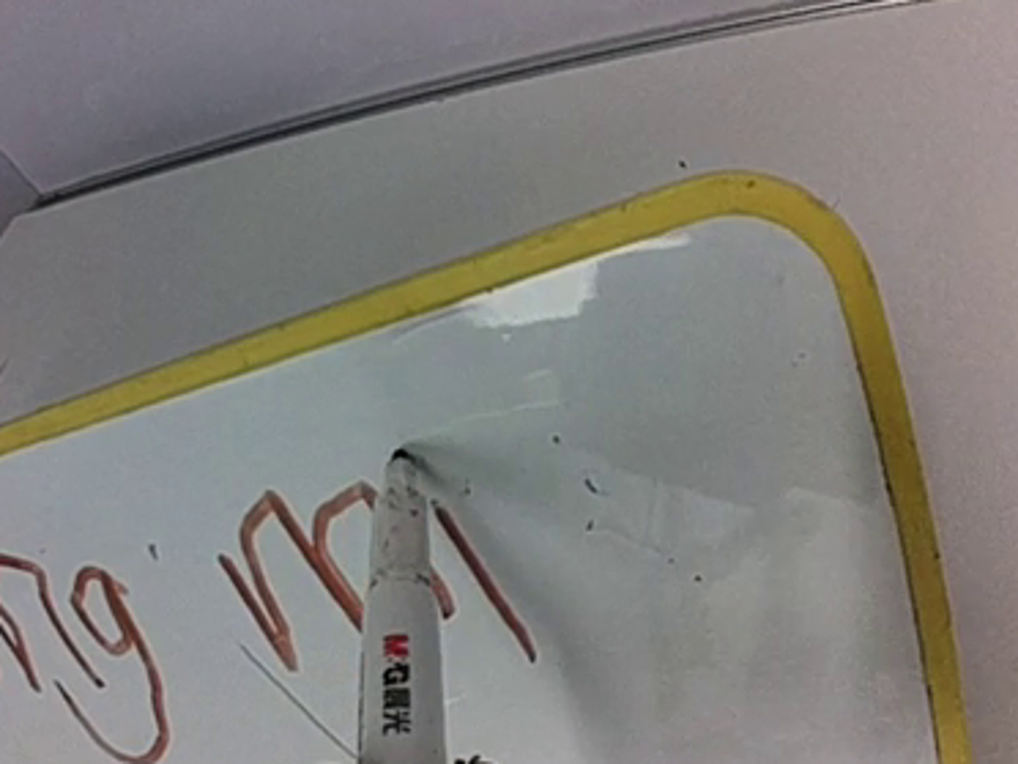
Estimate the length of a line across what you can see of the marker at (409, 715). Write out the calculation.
Physical size ≈ 1.0 cm
Edges: (358, 717), (443, 715)
Size in the image = √((443 − 358)² + (717 − 715)²) = 85 px
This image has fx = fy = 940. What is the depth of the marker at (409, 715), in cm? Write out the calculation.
Distance = focal length × physical size / size in the image = 940 × 1.0 / 85 = 11.1 cm
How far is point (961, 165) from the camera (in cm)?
35.0
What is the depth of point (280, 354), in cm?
15.5
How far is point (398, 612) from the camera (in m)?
0.12
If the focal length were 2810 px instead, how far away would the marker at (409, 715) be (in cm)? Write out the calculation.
Distance = focal length × physical size / size in the image = 2810 × 1.0 / 85 = 33.1 cm
